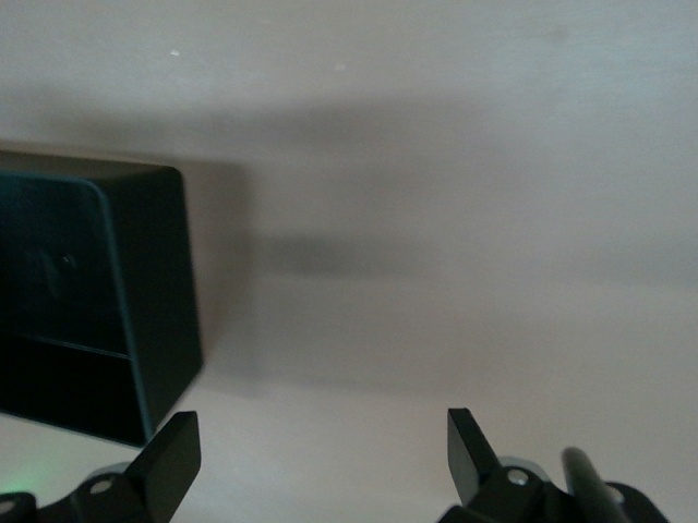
Please estimate the fingertips' distance from the black box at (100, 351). Roughly is fine. Use a full sentence.
Right now, the black box is 38 cm from the gripper tips.

